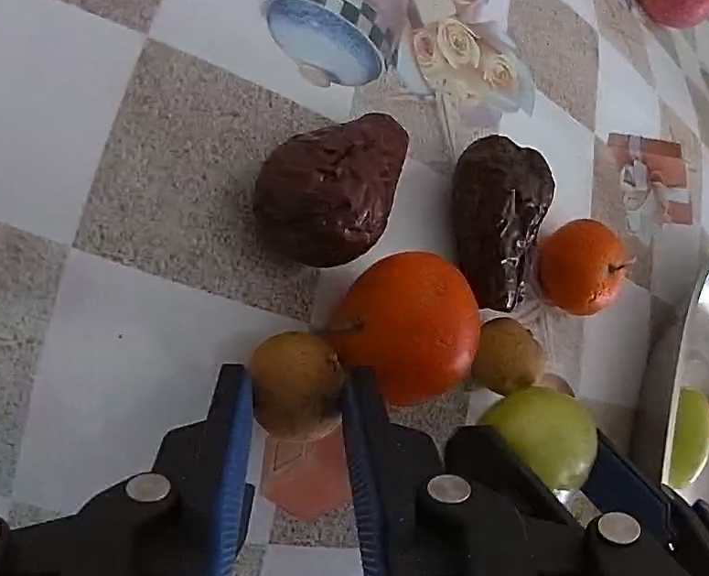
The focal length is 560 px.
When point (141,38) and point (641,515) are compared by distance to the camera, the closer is point (141,38).
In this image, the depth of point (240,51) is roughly 14.8 centimeters.
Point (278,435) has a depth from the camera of 13.1 centimeters.
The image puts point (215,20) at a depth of 14.3 centimeters.
